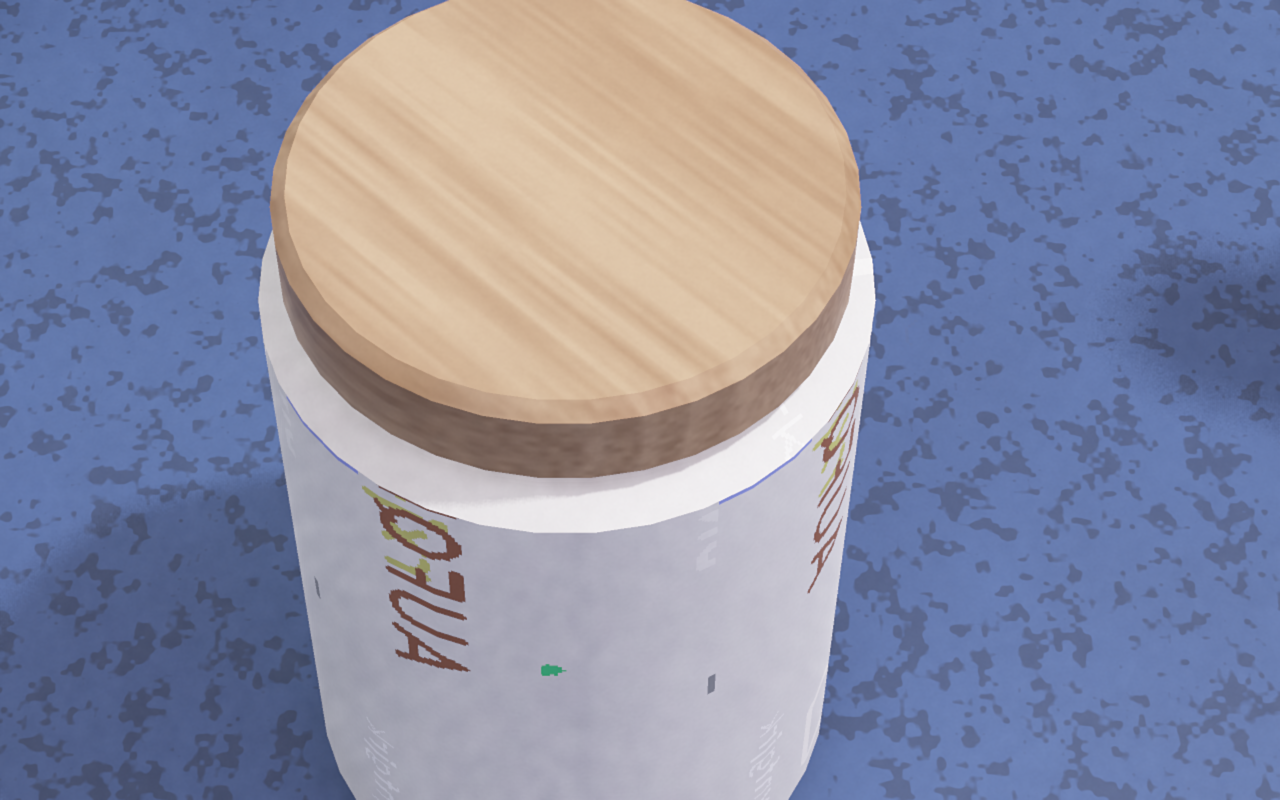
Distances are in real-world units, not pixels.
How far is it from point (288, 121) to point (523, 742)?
18.4cm

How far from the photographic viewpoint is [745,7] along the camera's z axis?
53.1 centimetres

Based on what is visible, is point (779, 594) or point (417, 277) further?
point (779, 594)

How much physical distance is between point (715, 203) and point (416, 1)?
21.5 centimetres

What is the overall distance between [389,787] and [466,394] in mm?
103

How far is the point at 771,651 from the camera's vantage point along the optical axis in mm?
368

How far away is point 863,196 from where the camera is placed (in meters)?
0.500

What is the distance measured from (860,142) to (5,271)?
6.39 inches

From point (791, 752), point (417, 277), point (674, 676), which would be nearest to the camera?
point (417, 277)

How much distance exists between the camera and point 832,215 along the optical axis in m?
0.330

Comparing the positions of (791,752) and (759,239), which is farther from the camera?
(791,752)

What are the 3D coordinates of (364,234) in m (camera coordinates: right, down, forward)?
(-0.034, -0.020, 0.327)

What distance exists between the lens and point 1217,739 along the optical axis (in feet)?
1.410

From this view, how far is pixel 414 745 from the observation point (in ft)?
1.241

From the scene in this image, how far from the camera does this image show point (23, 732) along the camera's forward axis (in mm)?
428

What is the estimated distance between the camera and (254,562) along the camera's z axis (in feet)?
1.472

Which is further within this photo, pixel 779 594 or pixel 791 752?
pixel 791 752

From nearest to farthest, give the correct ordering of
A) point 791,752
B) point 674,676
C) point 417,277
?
point 417,277 → point 674,676 → point 791,752

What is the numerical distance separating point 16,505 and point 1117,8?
9.34 inches

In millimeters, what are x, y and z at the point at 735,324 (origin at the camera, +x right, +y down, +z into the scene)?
(11, -9, 319)

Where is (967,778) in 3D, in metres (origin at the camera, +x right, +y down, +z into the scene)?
(0.052, 0.061, 0.425)

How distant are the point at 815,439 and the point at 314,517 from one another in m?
0.069

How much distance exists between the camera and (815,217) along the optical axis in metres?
0.329
